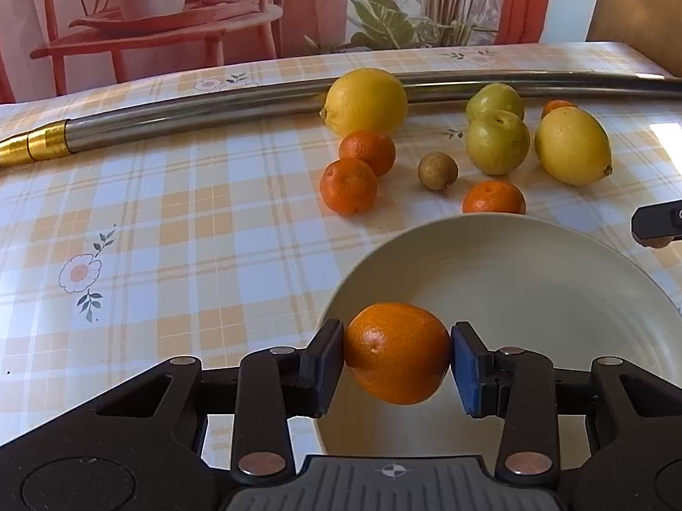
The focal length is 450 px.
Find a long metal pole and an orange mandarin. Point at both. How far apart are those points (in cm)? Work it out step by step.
Long metal pole: pixel (222, 117), depth: about 33.9 cm
Orange mandarin: pixel (390, 340), depth: about 13.5 cm
Gap in the image plane: about 18.2 cm
Depth gap = 33.9 - 13.5 = 20.4 cm
Distance = sqrt(gap in the image plane^2 + depth gap^2) = sqrt(18.2^2 + 20.4^2) = 27.3 cm
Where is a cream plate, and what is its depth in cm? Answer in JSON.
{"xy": [529, 274], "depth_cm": 25.5}
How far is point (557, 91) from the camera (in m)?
0.417
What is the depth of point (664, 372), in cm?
20.0
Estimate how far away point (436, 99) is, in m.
0.386
